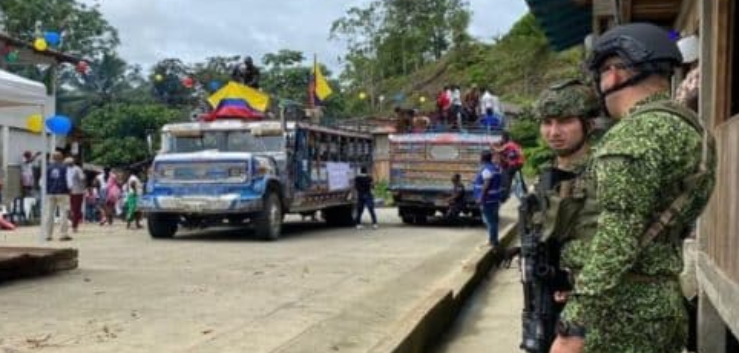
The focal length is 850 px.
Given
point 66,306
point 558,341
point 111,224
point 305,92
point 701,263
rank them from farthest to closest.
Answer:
point 305,92, point 111,224, point 66,306, point 701,263, point 558,341

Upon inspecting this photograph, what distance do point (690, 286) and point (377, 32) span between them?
195 ft

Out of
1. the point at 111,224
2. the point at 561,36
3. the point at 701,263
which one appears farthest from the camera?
the point at 111,224

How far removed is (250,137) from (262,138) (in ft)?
0.74

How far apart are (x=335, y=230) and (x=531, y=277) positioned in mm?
14922

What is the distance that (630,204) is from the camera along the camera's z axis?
244cm

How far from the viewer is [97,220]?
74.0 feet

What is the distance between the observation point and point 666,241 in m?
2.60

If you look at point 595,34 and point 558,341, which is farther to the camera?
point 595,34

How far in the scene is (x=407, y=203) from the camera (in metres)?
19.5

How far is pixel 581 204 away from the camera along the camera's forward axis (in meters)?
2.88

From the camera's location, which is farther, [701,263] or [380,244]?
[380,244]

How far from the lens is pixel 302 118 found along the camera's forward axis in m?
16.2

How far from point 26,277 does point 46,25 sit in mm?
46083

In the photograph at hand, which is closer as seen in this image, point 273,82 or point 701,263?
point 701,263

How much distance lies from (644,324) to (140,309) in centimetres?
515

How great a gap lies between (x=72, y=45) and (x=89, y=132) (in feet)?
61.0

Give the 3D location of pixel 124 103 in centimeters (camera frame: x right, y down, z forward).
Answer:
(-1333, -397, 4594)

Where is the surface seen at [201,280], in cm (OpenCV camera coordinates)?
(-178, 109, 893)

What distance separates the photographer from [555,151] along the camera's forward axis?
3.20 metres

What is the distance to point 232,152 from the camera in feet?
50.0

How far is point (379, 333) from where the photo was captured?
6.21 m

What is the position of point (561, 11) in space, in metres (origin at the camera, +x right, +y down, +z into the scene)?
(2.54, -2.18, 11.52)
